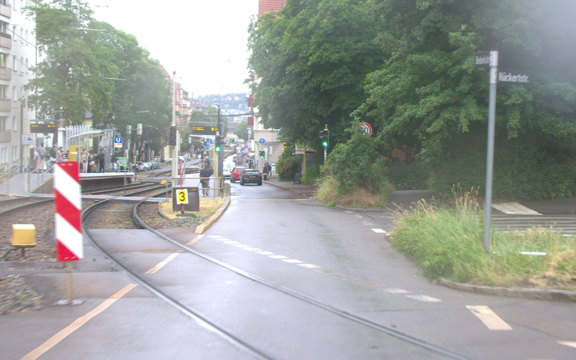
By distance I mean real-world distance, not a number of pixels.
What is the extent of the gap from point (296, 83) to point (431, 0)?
23.5 meters

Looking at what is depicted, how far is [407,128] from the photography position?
35072mm

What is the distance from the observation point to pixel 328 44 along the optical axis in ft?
166

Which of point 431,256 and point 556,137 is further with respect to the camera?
point 556,137

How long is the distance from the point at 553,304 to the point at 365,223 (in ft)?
43.8

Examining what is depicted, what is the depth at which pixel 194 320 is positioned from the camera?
30.6 feet

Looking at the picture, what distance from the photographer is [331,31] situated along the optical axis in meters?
50.6

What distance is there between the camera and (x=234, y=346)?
8.06 metres

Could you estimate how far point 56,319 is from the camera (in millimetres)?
10213

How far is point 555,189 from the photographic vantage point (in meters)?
31.4

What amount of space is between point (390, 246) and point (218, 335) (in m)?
9.77

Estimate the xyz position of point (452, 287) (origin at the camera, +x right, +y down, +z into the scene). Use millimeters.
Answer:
(1920, 1251, 12127)

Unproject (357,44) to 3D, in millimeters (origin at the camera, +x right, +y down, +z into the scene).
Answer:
(3495, -6766, 52170)

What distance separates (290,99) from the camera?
179ft

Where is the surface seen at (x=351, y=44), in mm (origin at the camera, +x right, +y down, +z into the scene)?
(3043, -6495, 49959)

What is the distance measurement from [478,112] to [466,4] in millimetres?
3784

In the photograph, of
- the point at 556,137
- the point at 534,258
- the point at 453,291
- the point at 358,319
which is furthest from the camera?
the point at 556,137

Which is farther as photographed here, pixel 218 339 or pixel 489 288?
pixel 489 288

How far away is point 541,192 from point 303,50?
2283 cm

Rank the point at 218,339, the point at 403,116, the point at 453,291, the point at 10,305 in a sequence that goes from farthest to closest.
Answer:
the point at 403,116
the point at 453,291
the point at 10,305
the point at 218,339

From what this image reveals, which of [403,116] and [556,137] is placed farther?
[556,137]

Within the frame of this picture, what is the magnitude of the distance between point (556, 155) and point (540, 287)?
21502mm

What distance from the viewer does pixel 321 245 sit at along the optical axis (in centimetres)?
1781
